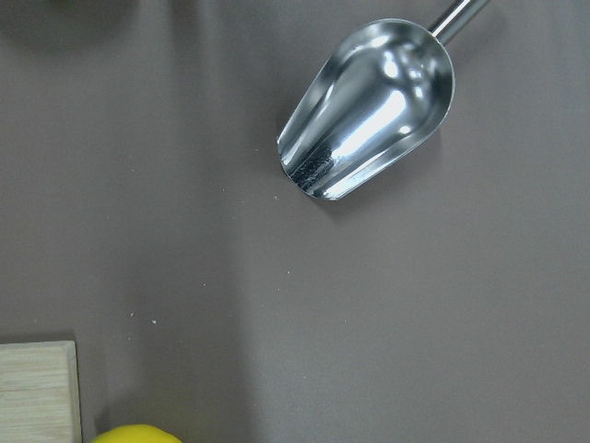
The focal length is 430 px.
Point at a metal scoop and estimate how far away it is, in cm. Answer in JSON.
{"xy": [369, 111], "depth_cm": 33.0}
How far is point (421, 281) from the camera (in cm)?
35.4
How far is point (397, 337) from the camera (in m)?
0.353
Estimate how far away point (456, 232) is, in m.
0.355
